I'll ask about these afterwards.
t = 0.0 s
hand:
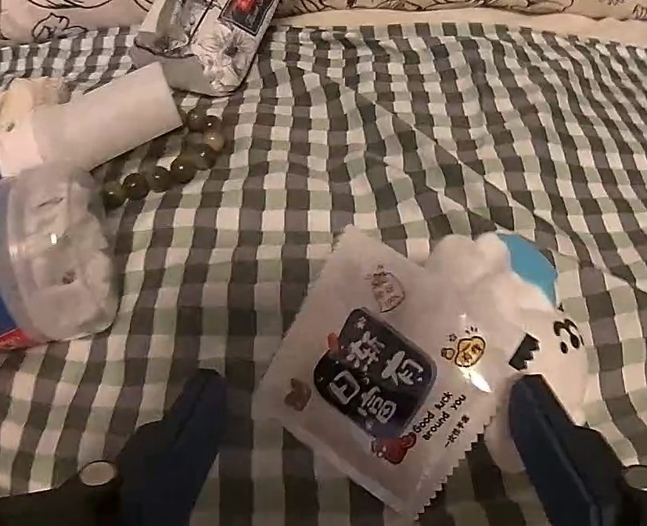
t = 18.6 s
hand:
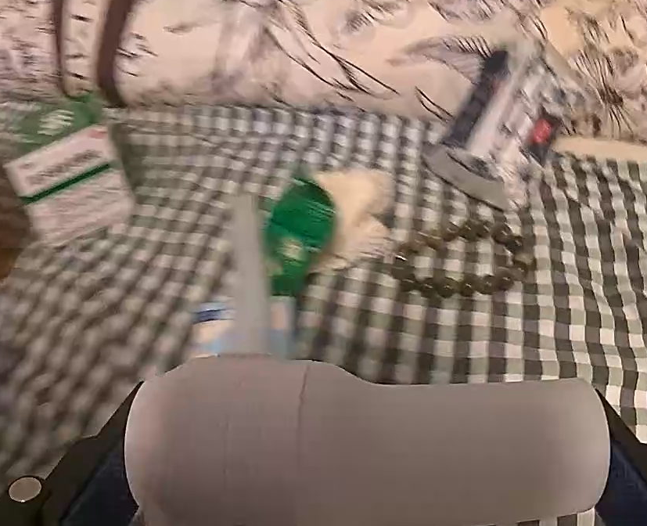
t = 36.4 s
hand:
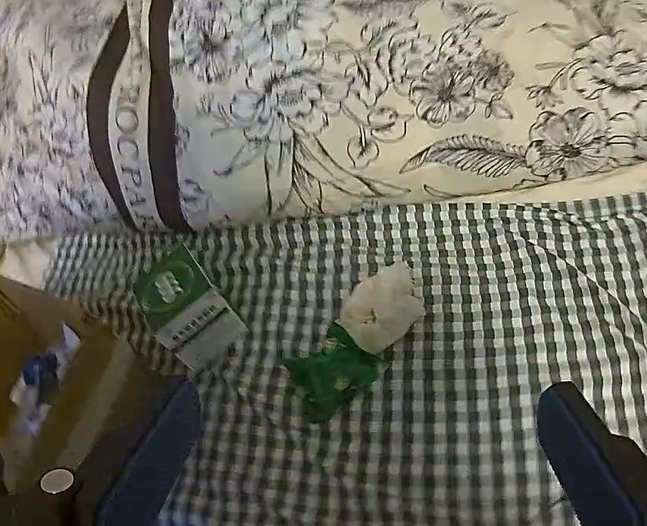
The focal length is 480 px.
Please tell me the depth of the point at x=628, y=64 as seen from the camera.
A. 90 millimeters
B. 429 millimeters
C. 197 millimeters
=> B
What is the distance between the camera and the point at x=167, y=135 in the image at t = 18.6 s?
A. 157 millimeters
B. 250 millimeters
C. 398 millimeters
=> C
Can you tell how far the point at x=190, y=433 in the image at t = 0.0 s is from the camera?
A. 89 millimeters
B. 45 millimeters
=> A
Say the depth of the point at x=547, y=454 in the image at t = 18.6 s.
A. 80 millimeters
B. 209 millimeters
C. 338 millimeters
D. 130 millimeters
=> A
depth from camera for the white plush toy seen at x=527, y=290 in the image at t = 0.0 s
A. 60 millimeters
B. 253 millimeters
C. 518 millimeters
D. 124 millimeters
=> D
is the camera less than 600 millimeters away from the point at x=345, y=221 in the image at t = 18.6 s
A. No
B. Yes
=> B
